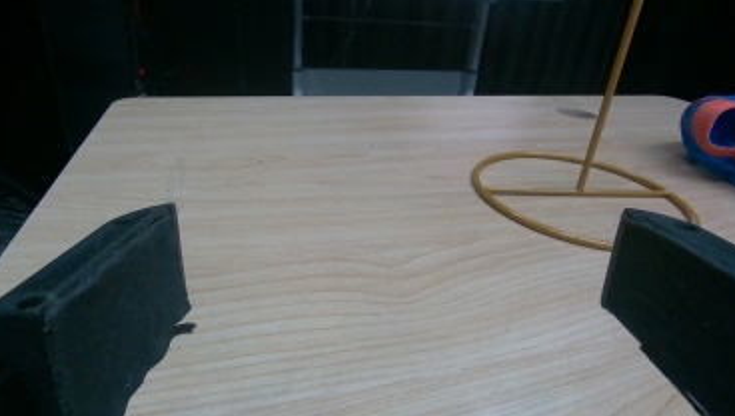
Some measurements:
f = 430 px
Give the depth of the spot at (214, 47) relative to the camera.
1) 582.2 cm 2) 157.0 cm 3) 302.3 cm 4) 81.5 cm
2

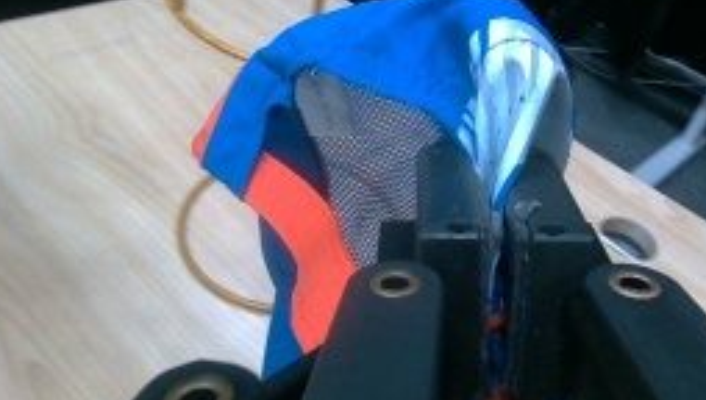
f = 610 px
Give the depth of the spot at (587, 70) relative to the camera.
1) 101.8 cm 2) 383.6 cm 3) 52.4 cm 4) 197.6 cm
4

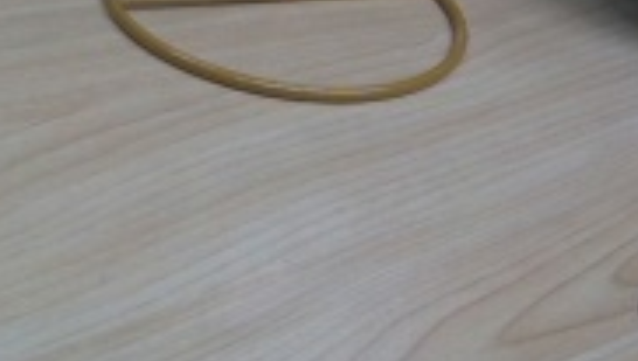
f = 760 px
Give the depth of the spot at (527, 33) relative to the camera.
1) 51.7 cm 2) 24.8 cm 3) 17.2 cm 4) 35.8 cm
4

